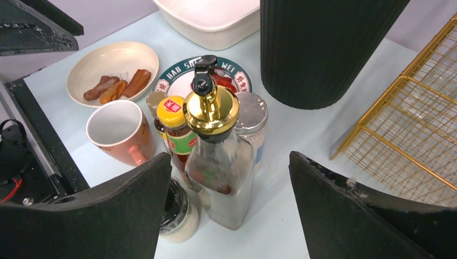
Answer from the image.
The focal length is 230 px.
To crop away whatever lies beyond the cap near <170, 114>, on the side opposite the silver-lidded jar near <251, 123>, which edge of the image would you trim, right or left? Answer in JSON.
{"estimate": "left"}

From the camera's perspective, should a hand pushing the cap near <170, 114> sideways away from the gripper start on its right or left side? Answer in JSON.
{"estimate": "right"}

